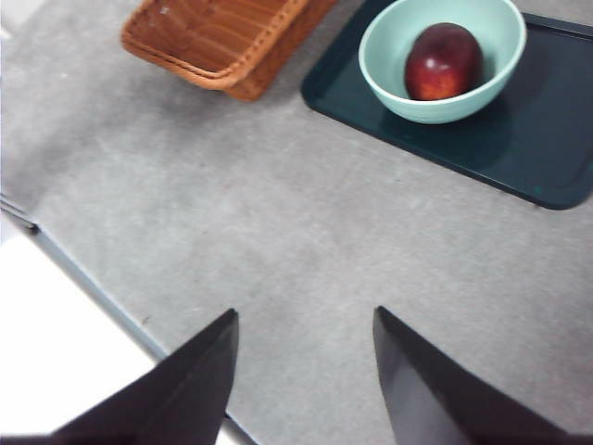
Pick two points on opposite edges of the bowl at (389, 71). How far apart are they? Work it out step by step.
Physical size ≈ 11.4 cm
Edges: (359, 62), (518, 62)
Size in pixels = 518 − 359 = 159 px
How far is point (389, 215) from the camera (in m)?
0.34
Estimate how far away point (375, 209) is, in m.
0.34
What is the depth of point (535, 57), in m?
0.35
